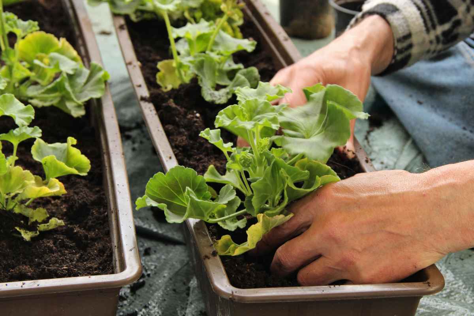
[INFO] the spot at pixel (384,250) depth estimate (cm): 62.4
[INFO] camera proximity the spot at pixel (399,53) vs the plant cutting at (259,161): plant cutting at (259,161)
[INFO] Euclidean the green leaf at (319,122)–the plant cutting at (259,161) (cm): 6.0
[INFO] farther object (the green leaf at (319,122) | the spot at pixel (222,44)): spot at pixel (222,44)
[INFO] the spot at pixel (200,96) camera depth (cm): 87.6
